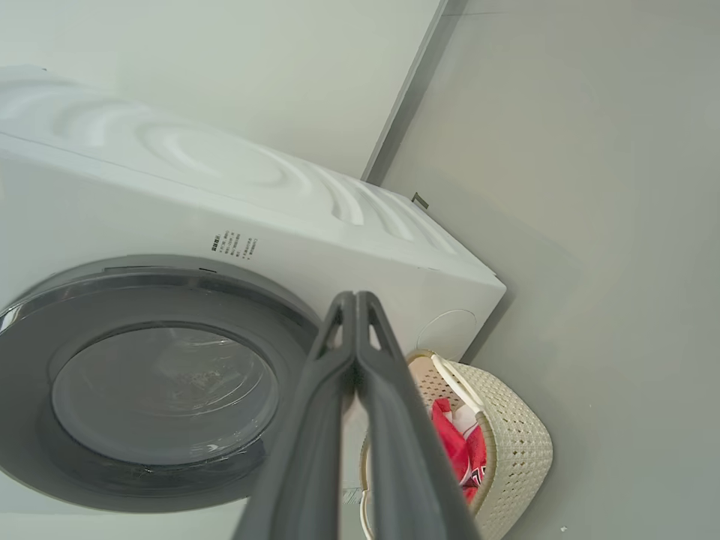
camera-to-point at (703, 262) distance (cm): 37.3
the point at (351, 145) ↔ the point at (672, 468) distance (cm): 85.1
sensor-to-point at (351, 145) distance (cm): 95.0
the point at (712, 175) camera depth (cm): 38.1
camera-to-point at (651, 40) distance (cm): 47.1
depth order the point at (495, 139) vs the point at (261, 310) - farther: point at (495, 139)
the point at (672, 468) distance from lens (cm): 35.4
